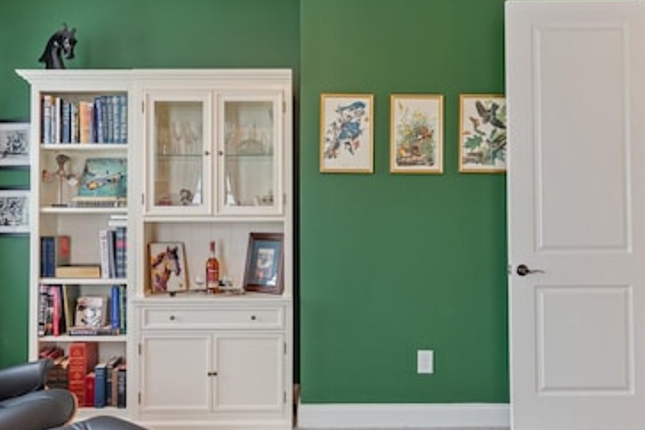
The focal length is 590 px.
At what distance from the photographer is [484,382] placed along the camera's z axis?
11.4 ft

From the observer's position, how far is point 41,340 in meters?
3.42

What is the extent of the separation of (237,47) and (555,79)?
1.92 m

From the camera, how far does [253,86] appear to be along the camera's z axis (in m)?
3.36

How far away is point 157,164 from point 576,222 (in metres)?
2.38

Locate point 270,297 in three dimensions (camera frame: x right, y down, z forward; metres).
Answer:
(-0.30, 0.47, 3.33)

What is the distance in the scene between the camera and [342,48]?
3.41 meters

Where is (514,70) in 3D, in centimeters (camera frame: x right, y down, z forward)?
(105, -80, 328)

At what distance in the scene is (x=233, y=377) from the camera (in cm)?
332

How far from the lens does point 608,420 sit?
10.8 ft

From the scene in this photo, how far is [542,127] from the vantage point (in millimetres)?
3272

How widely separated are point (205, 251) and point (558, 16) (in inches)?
96.4

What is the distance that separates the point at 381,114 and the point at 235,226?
1.12 meters

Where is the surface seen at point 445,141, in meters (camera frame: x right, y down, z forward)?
(0.71, -0.43, 3.43)

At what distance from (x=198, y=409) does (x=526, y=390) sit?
1.83m

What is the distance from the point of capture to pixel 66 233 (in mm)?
3647

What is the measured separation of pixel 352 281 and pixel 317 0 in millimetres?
1646

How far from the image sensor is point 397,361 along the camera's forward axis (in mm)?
3428
